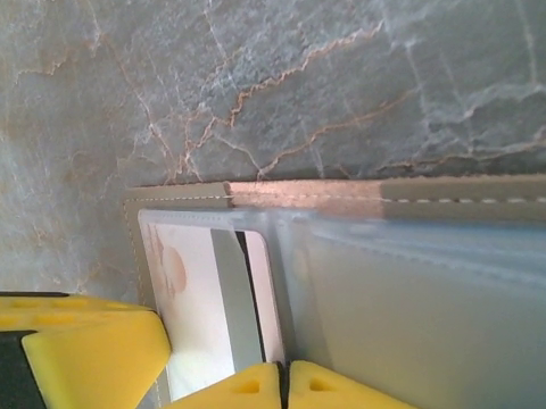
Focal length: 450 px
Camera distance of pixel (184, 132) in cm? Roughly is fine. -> 11cm
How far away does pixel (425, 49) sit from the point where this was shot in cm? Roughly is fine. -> 6cm
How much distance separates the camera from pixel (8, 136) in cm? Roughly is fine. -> 24cm
